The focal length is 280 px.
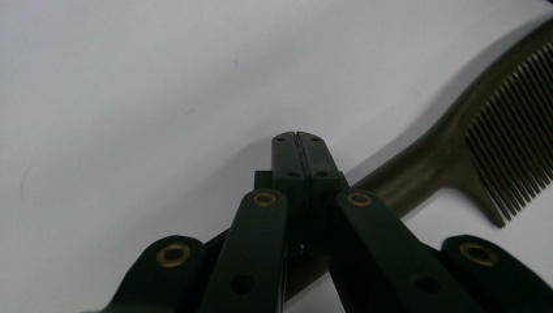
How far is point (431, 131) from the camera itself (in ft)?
0.375

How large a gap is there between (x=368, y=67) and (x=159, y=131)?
92 mm

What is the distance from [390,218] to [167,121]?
0.094 m

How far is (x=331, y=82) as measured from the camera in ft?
0.394

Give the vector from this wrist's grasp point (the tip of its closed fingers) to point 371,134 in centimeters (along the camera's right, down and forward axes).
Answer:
(2.8, -1.1, 0.3)

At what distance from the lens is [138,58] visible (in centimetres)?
12.5

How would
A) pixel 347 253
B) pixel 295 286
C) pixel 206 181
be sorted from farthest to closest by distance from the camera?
1. pixel 206 181
2. pixel 295 286
3. pixel 347 253

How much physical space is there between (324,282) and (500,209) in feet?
0.215

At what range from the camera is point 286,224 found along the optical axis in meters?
0.064

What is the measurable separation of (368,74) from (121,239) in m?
0.120

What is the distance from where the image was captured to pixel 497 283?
0.049 m

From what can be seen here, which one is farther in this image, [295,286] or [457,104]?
[457,104]

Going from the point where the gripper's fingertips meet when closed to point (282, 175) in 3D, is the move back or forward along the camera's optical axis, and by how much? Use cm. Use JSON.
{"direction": "back", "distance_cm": 3.4}

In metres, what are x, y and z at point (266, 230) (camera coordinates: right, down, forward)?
(-0.002, 0.016, 0.061)

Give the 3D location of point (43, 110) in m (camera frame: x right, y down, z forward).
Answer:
(-0.101, -0.020, 0.121)

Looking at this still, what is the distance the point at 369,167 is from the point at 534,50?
79 millimetres

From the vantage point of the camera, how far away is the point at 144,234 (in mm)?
109

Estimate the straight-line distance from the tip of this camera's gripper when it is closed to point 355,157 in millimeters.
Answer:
22

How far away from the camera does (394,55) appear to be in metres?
0.122

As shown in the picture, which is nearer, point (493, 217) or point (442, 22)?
point (493, 217)

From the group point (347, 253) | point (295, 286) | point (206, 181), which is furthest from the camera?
point (206, 181)

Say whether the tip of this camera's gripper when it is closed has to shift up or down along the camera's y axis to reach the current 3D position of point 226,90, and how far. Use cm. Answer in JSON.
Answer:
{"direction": "up", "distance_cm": 3.0}

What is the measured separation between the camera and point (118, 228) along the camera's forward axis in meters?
0.110

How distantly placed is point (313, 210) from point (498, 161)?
7.0cm

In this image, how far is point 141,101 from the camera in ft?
0.397

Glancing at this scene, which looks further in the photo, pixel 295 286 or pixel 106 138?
pixel 106 138

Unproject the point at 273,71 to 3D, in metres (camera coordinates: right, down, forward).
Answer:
(-0.001, -0.037, 0.122)
